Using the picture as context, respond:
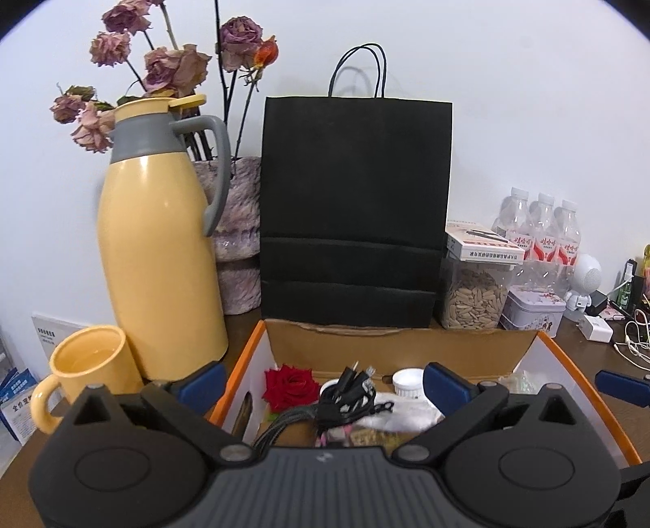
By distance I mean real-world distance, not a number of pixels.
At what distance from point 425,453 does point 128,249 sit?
305mm

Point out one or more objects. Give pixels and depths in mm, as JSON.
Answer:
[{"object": "black paper bag", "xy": [353, 211], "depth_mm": 396}, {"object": "yellow thermos jug", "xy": [162, 252], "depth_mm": 270}, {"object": "open cardboard box", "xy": [398, 345], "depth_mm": 319}, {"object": "yellow mug", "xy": [87, 371], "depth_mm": 207}]

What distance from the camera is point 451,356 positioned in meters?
0.320

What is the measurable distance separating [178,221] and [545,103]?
2.112 ft

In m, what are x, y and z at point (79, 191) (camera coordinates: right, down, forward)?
(-0.597, -0.246, 0.518)

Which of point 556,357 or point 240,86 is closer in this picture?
point 556,357

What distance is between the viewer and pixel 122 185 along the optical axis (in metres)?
0.240

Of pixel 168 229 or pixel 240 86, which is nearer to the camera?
pixel 168 229

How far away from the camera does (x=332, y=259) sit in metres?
0.424

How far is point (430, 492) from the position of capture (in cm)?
4.7

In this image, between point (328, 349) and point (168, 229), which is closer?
point (168, 229)

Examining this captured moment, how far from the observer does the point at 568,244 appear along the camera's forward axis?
1.394 ft

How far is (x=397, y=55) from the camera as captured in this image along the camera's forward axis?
0.381m

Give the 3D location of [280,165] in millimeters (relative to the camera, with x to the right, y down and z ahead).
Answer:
(-62, -173, 382)

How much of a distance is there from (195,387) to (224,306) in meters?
0.373

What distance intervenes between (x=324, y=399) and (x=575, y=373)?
258mm

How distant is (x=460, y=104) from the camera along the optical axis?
405mm

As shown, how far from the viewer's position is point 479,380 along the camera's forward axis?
326 millimetres
